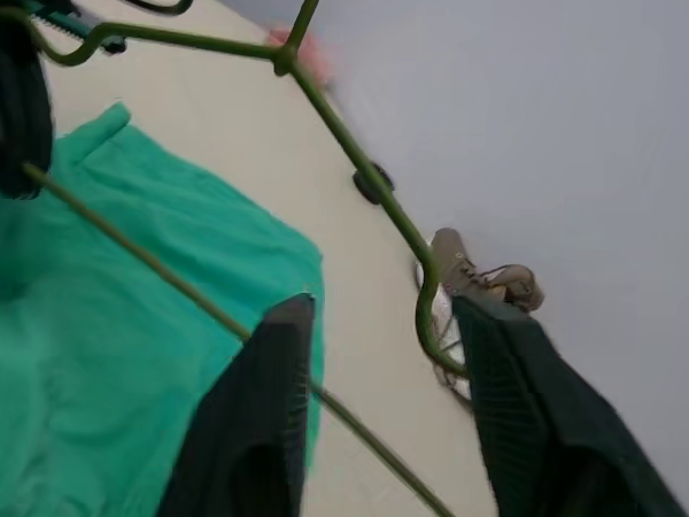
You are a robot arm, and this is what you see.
> I want to know how far the spot at pixel (x=275, y=393) is from the camera. I need it in centimeters.
6.6 centimeters
> Along the viewing direction, how far away is the spot at pixel (x=549, y=359) in centimeters?
7.0 centimeters
> What's the spatial distance between the spot at pixel (x=172, y=324) and the spot at pixel (x=549, y=359) in centimeters?
25.7 centimeters
> Can you tell me which is farther away, the spot at pixel (x=172, y=324) or the spot at pixel (x=141, y=198)?
The spot at pixel (x=141, y=198)
> whether the spot at pixel (x=77, y=483) is farther from the viewer than the spot at pixel (x=296, y=323)
Yes
> is the spot at pixel (x=95, y=192) further away than 49 centimeters from cam
No
